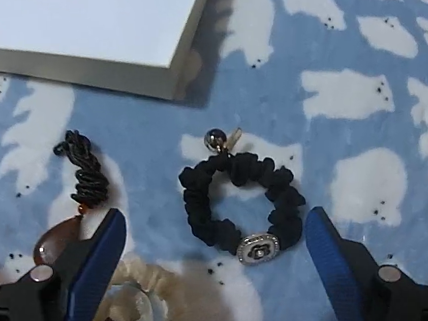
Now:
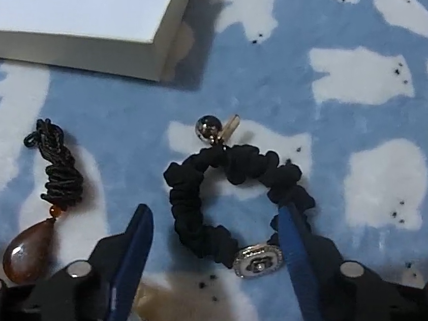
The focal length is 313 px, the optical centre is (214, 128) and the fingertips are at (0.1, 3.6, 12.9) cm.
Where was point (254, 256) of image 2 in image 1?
[254, 243]
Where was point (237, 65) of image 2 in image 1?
[239, 86]
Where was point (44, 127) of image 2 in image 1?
[73, 138]
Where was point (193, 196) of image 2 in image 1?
[203, 195]
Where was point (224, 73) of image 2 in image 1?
[228, 92]
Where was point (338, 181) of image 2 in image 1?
[325, 184]
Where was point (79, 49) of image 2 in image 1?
[102, 71]
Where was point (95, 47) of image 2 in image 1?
[116, 69]
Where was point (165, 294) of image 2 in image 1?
[181, 278]
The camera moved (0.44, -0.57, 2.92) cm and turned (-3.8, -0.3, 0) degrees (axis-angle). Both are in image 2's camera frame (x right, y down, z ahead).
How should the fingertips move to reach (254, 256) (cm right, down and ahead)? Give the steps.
In image 1: (254, 243)
Lens distortion: large, but it has little effect on this depth
Without the rotation = (254, 243) rotated by (3.8, 0.3, 0) degrees = (255, 220)
Disparity in y = 220 − 256 = -36 px
Pixels from centre = 220 − 128 = 92 px
Depth = (focal length × move down − pixels from centre × move ahead) ÷ disparity = (313 × (-0.57) − 92 × 2.92) ÷ (-36) = (-178.41 − 268.64) ÷ (-36) = -447.05 ÷ (-36) = 12.4 cm
Right of the camera ≈ 1.7 cm
Down from the camera ≈ 5.4 cm
From the fingertips = (right, down, depth) − fingertips = (1.7, 5.4, 12.4) − (0.1, 3.6, 12.9) = (1.6, 1.8, -0.5) cm
Is that point where the fingertips would close? maybe
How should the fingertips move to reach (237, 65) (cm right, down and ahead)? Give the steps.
In image 1: (239, 86)
Lens distortion: small
Without the rotation = (239, 86) rotated by (3.8, 0.3, 0) degrees = (241, 65)
Disparity in x = 241 − 237 = 4 px, too small to triangulate
Estimated depth ≈ 17.7 cm
Right of the camera = (x − centre x) × depth ÷ focal length = (237 − 214) × 17.7 ÷ 313 = 1.3 cm
Down from the camera = (y − centre y) × depth ÷ focal length = (65 − 128) × 17.7 ÷ 313 = -3.6 cm
From the fingertips = (right, down, depth) − fingertips = (1.3, -3.6, 17.7) − (0.1, 3.6, 12.9) = (1.2, -7.2, 4.8) cm
Is that point where the fingertips would close? no
